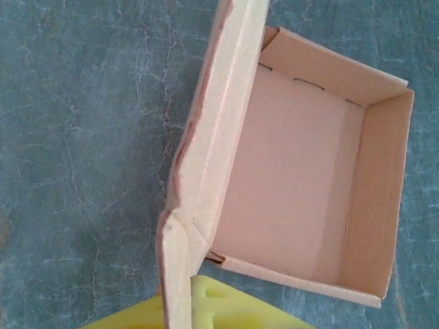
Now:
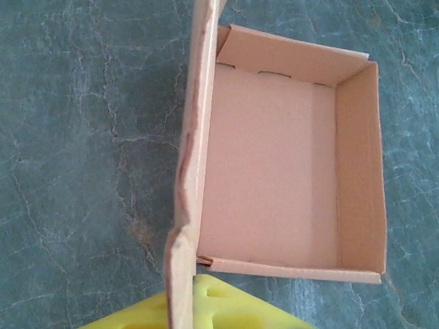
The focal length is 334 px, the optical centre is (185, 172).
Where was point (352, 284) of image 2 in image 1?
[363, 310]
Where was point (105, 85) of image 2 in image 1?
[165, 69]
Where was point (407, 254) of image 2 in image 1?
[425, 293]
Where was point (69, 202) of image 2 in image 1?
[112, 175]
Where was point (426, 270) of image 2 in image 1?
out of view
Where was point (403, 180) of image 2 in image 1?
[436, 220]
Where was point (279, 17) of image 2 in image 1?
[345, 33]
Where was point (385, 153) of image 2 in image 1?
[423, 189]
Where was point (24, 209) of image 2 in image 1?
[69, 173]
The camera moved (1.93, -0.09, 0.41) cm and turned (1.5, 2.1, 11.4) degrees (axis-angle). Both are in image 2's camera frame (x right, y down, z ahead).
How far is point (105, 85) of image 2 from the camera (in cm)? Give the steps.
Match in image 1: (165, 69)
Lens distortion: small
Without the rotation = (165, 69) rotated by (-1.5, -2.1, -11.4) degrees = (134, 85)
Disparity in x = 134 − 105 = 29 px
Pixels from centre = 134 − 185 = -51 px
Depth = (focal length × move right − pixels from centre × move ahead) / disparity = (334 × 1.93 − (-51) × 0.41) / 29 = (644.62 − (-20.91)) / 29 = 665.53 / 29 = 22.9 cm
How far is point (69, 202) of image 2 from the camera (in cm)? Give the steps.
Match in image 1: (112, 175)
Lens distortion: small
Without the rotation = (112, 175) rotated by (-1.5, -2.1, -11.4) degrees = (102, 199)
Disparity in x = 102 − 69 = 33 px
Pixels from centre = 102 − 185 = -83 px
Depth = (focal length × move right − pixels from centre × move ahead) / disparity = (334 × 1.93 − (-83) × 0.41) / 33 = (644.62 − (-34.03)) / 33 = 678.65 / 33 = 20.6 cm
